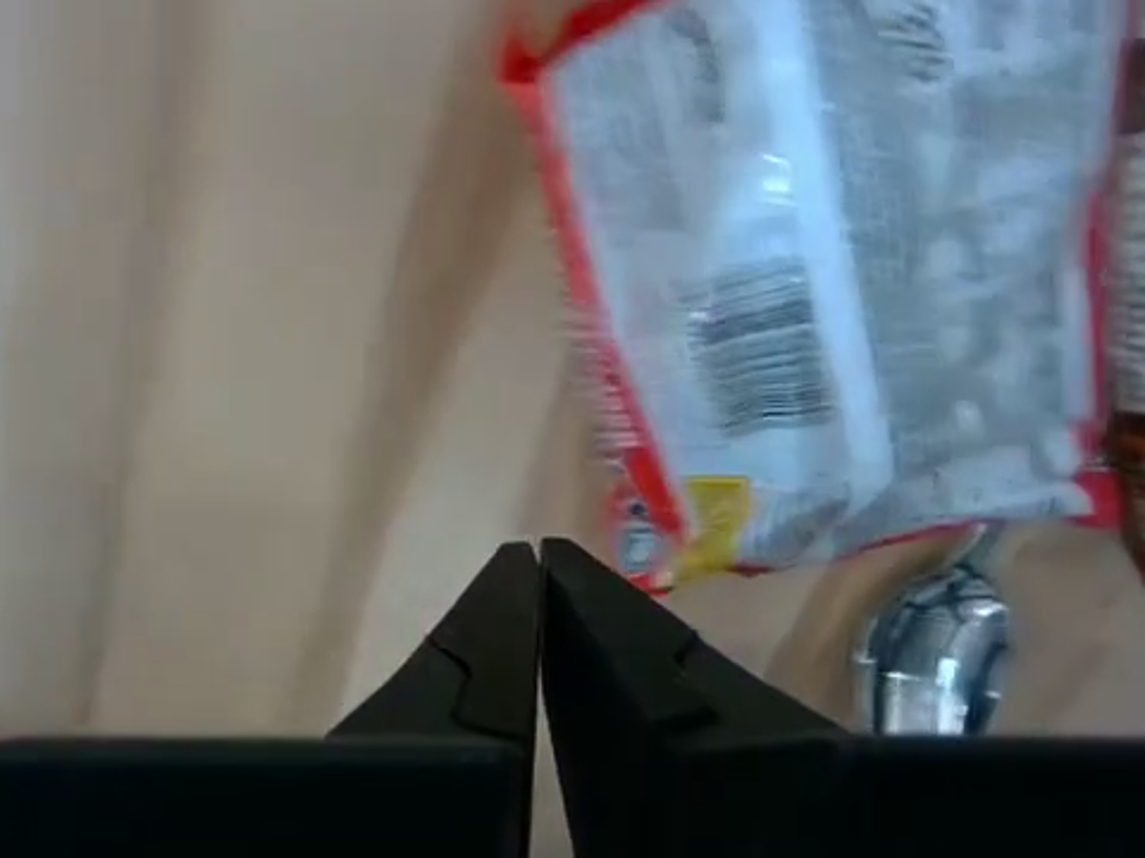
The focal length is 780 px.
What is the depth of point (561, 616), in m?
0.09
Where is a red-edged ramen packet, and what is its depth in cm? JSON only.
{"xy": [836, 272], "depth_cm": 13.0}
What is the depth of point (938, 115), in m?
0.12
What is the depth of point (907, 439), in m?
0.14
